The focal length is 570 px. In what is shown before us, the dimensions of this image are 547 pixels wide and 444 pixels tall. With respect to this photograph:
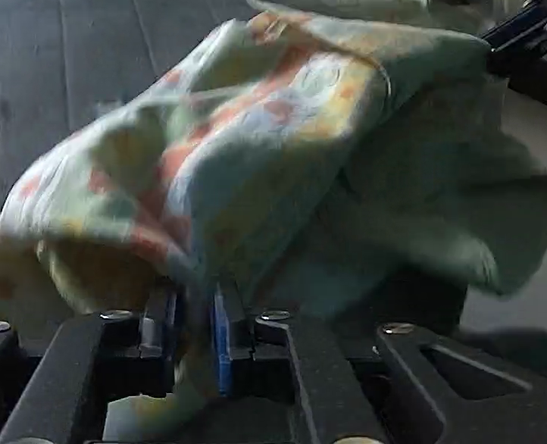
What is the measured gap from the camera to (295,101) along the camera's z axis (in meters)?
0.228

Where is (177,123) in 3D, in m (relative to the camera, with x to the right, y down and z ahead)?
(-0.037, -0.038, 0.213)

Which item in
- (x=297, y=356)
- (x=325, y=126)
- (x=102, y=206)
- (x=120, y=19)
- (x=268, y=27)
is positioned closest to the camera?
(x=297, y=356)

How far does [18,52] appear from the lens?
1.010 ft

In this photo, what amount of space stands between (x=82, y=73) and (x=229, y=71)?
109mm

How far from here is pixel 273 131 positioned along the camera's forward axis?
208mm

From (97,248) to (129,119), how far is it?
0.058m

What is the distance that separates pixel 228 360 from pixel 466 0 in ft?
1.461

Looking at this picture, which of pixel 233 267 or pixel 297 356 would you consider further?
pixel 233 267

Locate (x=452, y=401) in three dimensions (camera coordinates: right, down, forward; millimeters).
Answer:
(26, 26, 77)

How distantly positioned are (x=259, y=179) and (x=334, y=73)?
0.072 m

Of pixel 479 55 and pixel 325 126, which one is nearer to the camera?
pixel 325 126

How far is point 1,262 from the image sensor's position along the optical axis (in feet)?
0.599

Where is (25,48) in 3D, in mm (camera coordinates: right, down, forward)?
(-151, -105, 311)

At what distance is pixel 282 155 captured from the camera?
0.203m

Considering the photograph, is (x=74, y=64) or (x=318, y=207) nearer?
(x=318, y=207)

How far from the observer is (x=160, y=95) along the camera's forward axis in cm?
22.8

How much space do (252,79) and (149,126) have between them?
5.9 cm

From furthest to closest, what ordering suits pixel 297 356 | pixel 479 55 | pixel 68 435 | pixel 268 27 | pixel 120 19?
pixel 120 19 → pixel 479 55 → pixel 268 27 → pixel 297 356 → pixel 68 435

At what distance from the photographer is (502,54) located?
0.317 m

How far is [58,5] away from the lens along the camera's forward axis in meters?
0.353

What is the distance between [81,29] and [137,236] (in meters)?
0.229

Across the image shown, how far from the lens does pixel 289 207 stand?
203 millimetres
